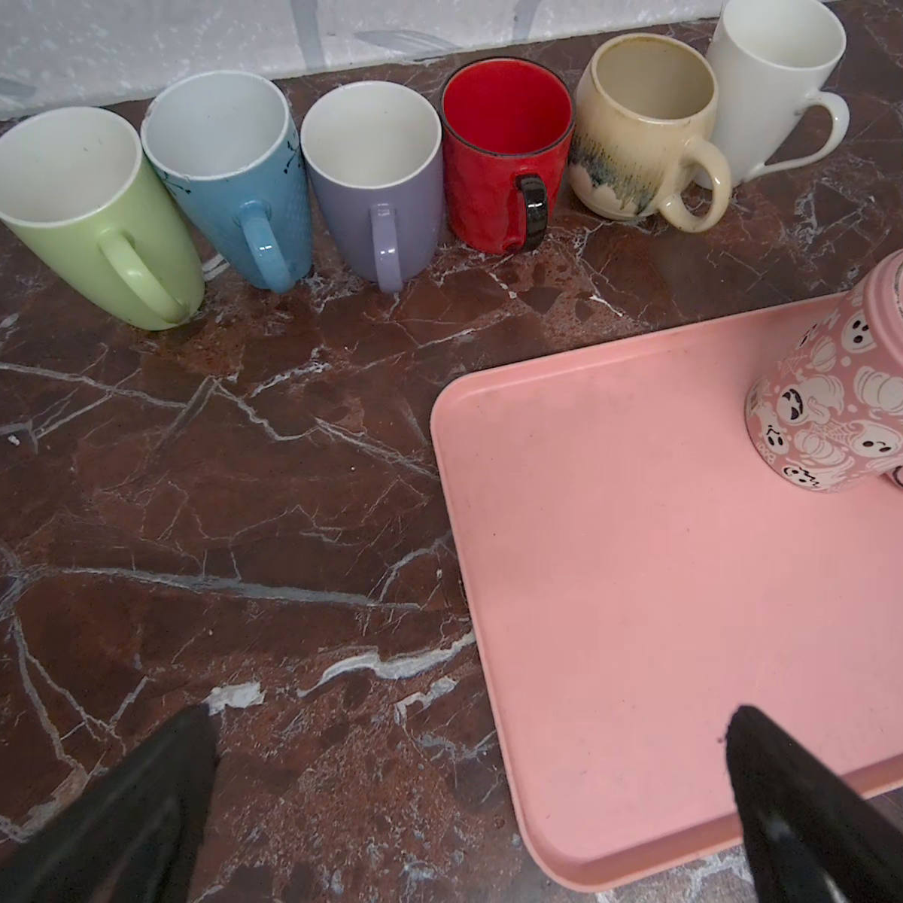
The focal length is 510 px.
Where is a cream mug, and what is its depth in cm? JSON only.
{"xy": [647, 92], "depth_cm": 37.3}
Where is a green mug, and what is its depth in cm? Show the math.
Pixel: (70, 186)
Opposite edges: (53, 270), (151, 169)
Apparent size = sqrt((151 - 53)^2 + (270 - 169)^2) = 141 px
Actual size: about 7.7 cm
Distance from the camera = focal length * actual size / apparent size = 510 * 7.7 / 141 = 27.9 cm
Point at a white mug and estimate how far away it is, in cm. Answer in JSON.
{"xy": [777, 45], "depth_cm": 36.5}
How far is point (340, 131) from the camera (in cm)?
32.8
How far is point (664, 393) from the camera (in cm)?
34.7
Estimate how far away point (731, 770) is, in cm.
9.5
